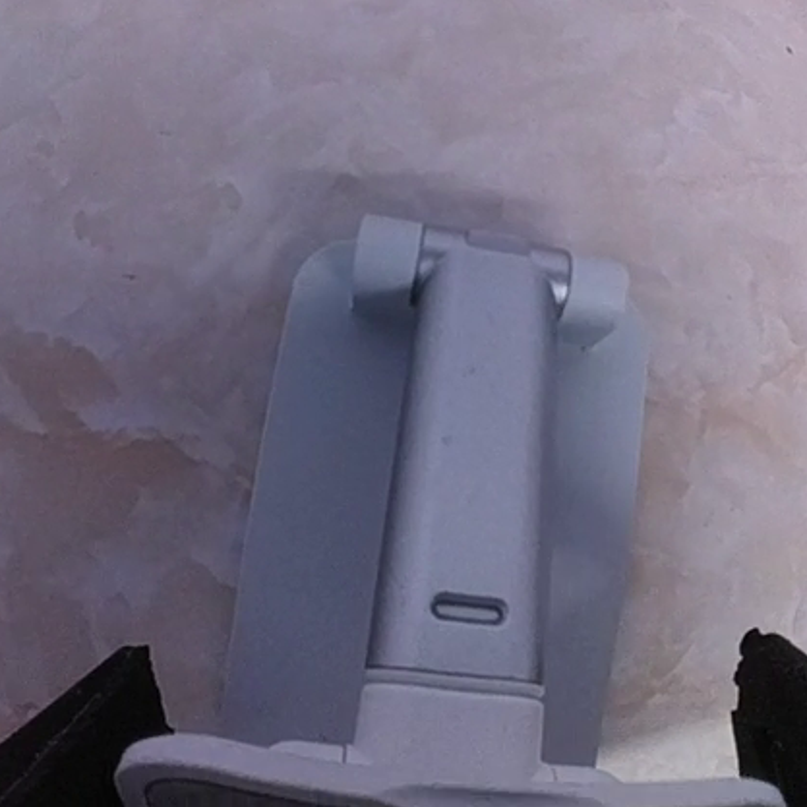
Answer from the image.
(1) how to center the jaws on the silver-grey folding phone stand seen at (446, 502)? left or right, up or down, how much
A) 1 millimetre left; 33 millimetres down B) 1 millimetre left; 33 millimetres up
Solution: B) 1 millimetre left; 33 millimetres up
